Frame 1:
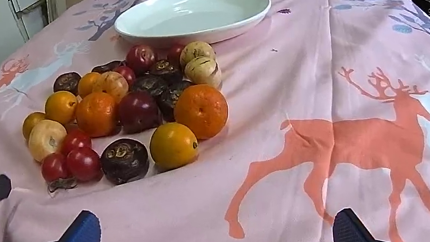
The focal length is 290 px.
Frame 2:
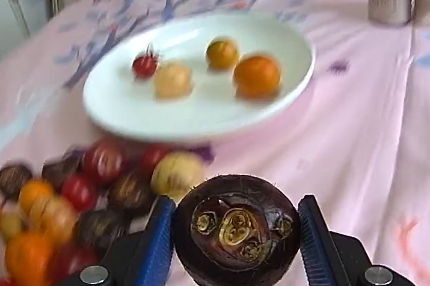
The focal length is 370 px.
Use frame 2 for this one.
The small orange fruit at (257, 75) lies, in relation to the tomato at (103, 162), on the right side of it in the image.
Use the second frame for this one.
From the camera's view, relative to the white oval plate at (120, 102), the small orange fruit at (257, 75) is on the right.
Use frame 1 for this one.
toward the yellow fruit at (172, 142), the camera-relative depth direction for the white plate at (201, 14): closer
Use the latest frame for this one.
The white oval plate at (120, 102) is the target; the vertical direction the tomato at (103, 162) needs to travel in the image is up.
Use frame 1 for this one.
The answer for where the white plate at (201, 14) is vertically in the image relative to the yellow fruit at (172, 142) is up.
